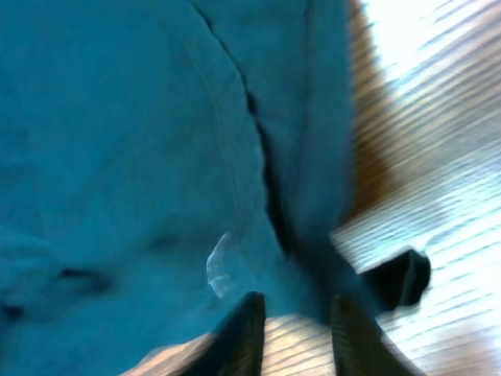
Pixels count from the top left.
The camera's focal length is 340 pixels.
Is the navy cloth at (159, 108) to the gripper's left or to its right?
left

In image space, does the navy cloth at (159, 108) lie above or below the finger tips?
above

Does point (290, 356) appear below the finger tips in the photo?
yes

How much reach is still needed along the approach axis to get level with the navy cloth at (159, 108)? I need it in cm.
15.7

